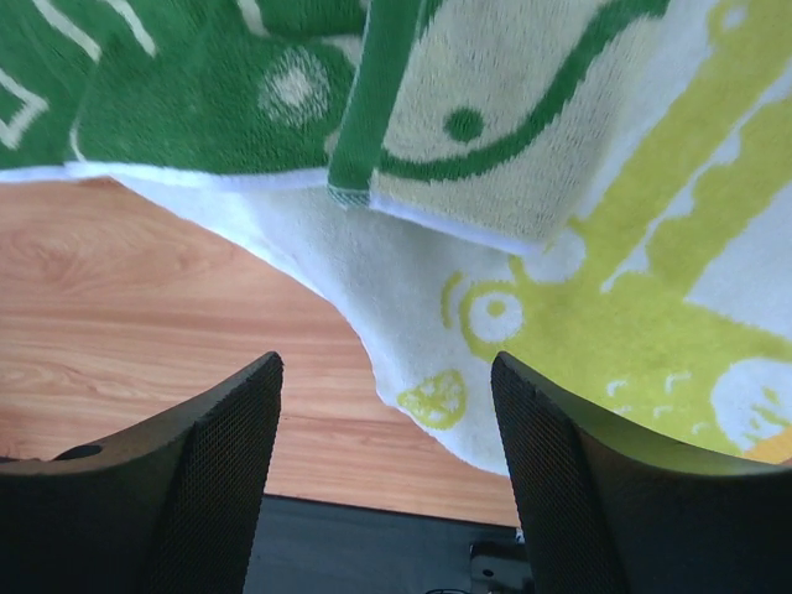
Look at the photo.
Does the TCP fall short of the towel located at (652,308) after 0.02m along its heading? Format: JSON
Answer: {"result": true}
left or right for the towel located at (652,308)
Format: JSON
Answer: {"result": "right"}
